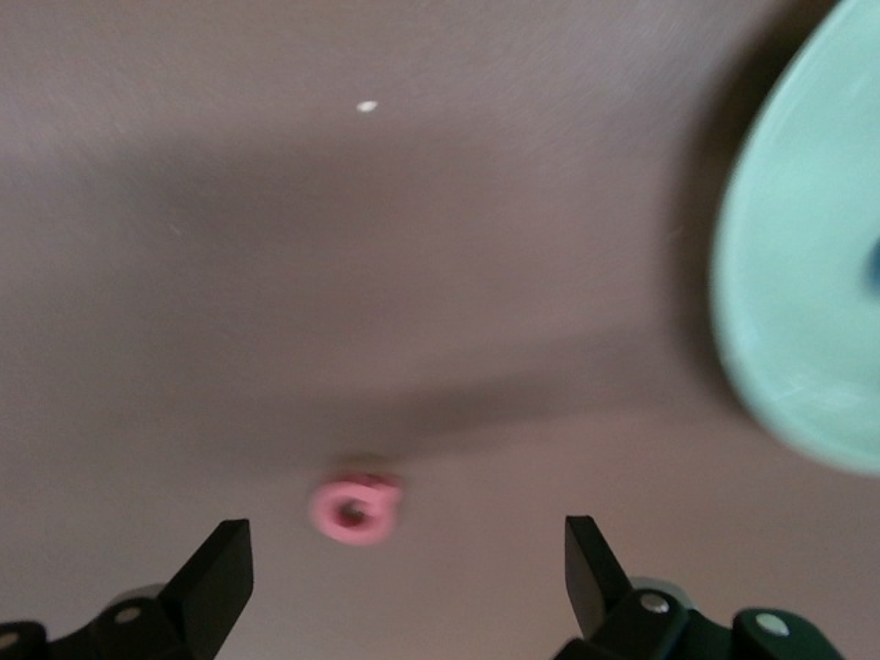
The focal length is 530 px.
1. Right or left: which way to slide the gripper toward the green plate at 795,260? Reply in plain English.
Right, I think.
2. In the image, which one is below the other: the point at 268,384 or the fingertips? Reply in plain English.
In the image, the fingertips are below the point at 268,384.
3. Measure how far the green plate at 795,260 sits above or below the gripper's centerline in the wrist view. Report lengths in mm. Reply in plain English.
Go 82 mm up.
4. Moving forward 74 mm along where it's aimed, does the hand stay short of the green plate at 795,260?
No
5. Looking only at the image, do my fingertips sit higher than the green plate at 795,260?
No.
